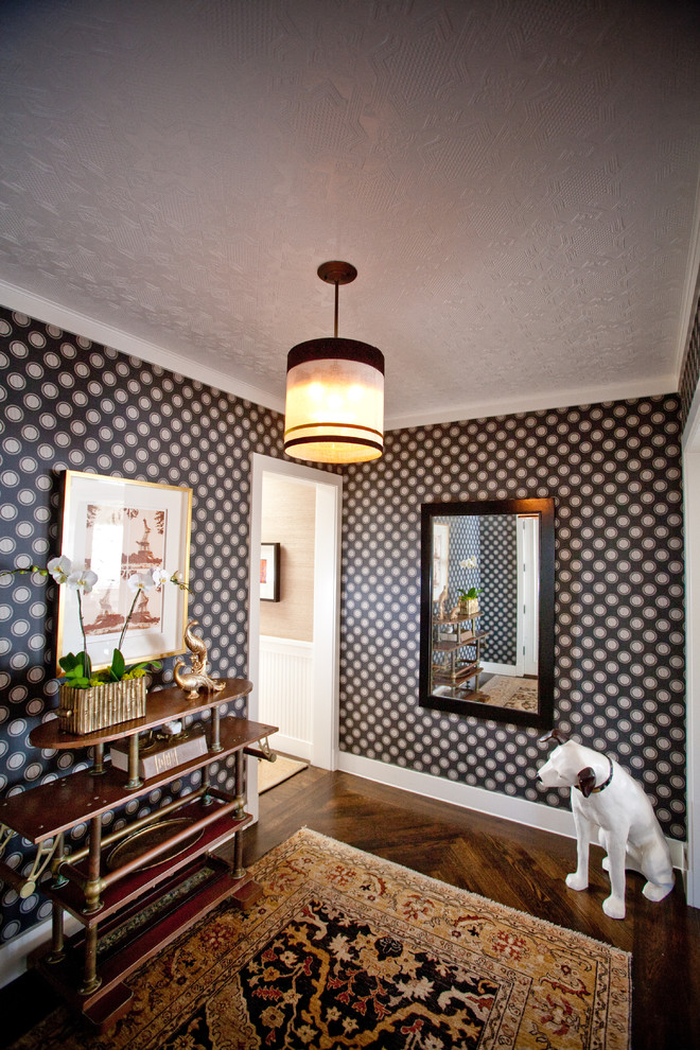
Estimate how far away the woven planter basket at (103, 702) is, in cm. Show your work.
Edges: (60, 710), (146, 702)
True size ≈ 32.7 cm
Size in pixels = √((146 - 60)² + (710 - 702)²) = 86 px
Focal length ≈ 480 px
Depth = focal length × true size / size in pixels = 480 × 32.7 / 86 = 182.5 cm
